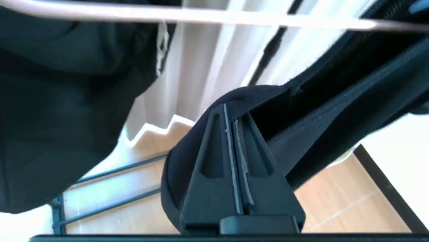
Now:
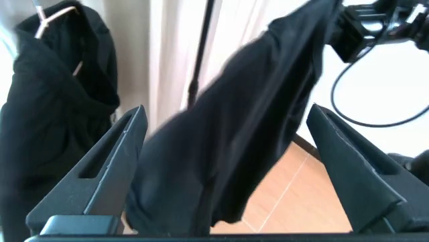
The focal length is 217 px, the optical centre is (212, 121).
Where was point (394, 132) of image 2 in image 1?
out of view
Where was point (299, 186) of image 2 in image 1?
[351, 220]
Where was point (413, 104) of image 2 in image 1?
out of view
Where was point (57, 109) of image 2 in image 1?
out of view
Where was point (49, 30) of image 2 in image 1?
out of view
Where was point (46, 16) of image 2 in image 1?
out of view
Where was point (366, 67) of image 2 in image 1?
out of view
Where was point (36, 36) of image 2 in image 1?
out of view
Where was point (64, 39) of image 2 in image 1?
out of view
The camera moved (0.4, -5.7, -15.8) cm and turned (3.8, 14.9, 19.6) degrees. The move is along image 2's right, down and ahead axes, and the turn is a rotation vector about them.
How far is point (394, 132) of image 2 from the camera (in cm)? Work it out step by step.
In image 1: out of view, so can't triangulate
Estimated depth ≈ 124.8 cm
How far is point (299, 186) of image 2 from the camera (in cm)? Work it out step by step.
In image 1: (351, 220)
Lens distortion: small
Without the rotation = (351, 220) rotated by (-3.8, -14.9, -19.6) degrees = (308, 185)
Shift in x = 308 - 299 = 9 px, too small to triangulate
Estimated depth ≈ 153.9 cm
